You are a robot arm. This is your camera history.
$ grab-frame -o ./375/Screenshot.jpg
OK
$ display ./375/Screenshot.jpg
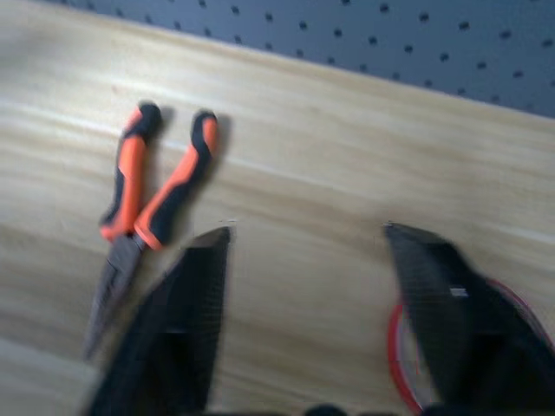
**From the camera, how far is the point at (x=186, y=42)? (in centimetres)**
26.4 centimeters.

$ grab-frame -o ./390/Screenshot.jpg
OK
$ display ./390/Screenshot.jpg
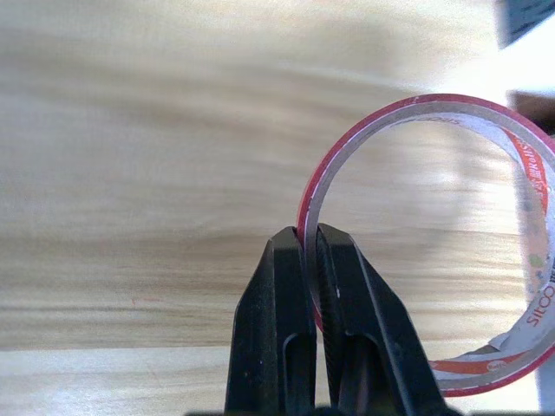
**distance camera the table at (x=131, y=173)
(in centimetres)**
14.3 centimeters.

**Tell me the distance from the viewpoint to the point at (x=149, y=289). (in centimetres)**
13.6 centimeters.

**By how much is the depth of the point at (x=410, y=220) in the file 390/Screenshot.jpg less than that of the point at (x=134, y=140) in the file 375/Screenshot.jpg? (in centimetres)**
5.4 centimeters.

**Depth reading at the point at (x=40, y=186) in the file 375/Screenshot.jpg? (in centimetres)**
21.3 centimeters.

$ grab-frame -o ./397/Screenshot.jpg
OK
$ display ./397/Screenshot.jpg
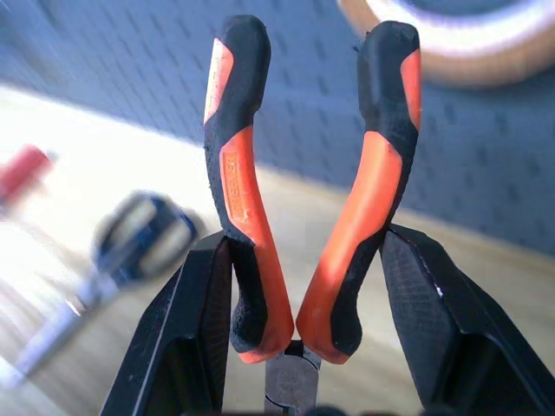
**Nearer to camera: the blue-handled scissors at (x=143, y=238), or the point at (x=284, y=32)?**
The point at (x=284, y=32).

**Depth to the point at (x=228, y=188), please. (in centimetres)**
8.7 centimeters.

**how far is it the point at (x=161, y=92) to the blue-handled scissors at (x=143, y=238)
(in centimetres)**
14.1 centimeters.

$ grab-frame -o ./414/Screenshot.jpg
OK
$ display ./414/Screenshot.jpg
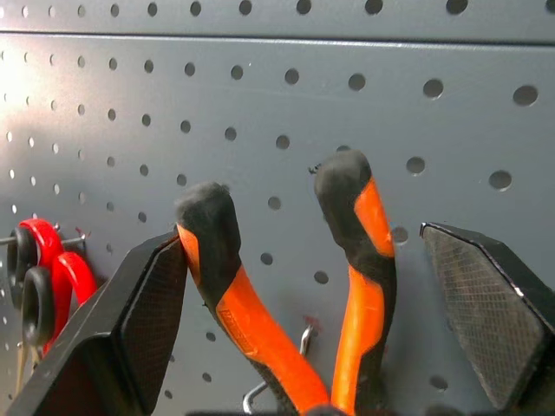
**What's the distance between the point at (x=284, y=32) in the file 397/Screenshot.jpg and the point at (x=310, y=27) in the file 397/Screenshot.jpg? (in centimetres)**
2.0 centimeters.

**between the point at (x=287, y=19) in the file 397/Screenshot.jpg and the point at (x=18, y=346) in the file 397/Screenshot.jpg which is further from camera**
The point at (x=18, y=346) in the file 397/Screenshot.jpg.

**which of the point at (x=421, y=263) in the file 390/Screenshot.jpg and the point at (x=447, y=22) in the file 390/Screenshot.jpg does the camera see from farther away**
The point at (x=447, y=22) in the file 390/Screenshot.jpg.

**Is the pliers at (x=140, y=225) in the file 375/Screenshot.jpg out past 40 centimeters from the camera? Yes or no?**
No.

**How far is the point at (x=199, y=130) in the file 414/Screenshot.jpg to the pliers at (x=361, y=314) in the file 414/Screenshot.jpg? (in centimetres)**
10.2 centimeters.

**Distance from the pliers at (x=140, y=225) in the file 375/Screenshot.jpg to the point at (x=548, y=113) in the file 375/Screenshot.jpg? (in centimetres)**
29.4 centimeters.

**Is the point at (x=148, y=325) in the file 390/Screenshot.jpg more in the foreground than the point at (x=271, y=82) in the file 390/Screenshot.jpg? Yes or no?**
Yes.

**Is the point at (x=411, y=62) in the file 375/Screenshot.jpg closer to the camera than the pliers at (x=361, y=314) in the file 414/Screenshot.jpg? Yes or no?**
No.

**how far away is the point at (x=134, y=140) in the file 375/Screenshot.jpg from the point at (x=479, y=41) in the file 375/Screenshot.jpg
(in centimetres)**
23.6 centimeters.

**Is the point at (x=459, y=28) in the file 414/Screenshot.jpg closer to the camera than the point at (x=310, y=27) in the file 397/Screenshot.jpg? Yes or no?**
Yes.

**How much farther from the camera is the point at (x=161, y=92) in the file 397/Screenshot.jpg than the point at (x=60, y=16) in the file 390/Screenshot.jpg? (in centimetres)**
17.5 centimeters.

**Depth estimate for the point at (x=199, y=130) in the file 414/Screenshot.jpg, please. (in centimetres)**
14.9 centimeters.

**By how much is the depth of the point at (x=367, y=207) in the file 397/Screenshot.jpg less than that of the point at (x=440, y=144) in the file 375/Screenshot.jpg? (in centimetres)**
14.6 centimeters.

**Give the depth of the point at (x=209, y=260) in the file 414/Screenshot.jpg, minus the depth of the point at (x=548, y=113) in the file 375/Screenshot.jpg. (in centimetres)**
-16.4 centimeters.

